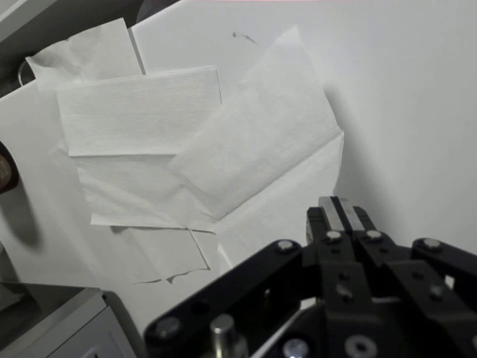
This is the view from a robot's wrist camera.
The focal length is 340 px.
the white napkin at pixel x=271, y=126 width (real):
3 inches
the white napkin at pixel x=271, y=126 depth from viewpoint:
10 inches
